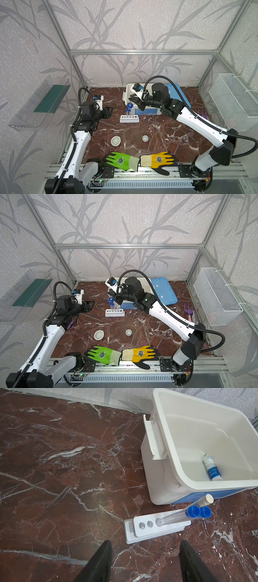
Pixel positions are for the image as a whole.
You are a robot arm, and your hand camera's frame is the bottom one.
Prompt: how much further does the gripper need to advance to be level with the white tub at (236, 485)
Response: 14.9 centimeters

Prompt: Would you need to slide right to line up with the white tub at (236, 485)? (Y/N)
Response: Y

